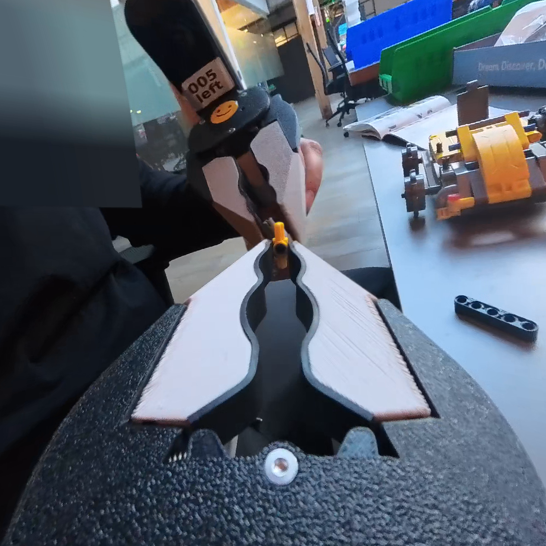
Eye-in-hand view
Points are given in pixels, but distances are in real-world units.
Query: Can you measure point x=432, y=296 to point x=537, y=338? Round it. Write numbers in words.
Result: six centimetres
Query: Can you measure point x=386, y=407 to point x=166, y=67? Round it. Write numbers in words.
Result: twenty-five centimetres
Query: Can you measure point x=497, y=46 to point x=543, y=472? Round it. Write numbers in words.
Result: fifty-eight centimetres
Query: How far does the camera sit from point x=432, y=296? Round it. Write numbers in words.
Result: eighteen centimetres
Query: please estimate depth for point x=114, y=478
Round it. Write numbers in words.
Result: five centimetres
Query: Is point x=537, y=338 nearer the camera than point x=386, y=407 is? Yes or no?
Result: no
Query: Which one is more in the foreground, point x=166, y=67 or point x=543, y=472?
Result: point x=543, y=472
